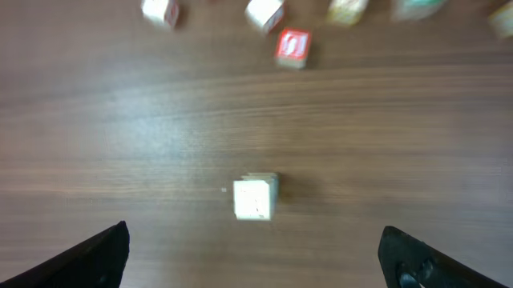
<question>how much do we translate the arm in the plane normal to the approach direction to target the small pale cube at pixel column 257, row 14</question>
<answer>0.2 centimetres right; 8.2 centimetres up</answer>
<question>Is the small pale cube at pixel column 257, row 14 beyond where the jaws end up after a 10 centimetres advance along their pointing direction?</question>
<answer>yes</answer>
